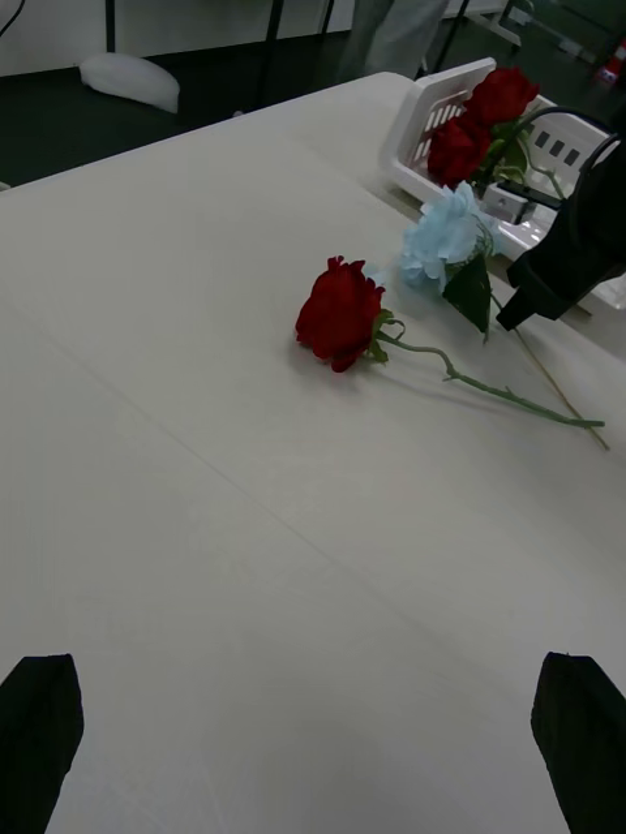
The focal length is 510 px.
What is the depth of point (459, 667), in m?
0.316
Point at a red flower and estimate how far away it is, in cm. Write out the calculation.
Pixel: (339, 313)
Edges: (319, 359), (362, 273)
Apparent size = √((362 − 319)² + (359 − 273)²) = 96 px
Real size ≈ 7.8 cm
Depth = focal length × real size ÷ apparent size = 510 × 7.8 ÷ 96 = 41.4 cm
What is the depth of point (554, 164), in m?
0.744
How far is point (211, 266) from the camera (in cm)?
47.2
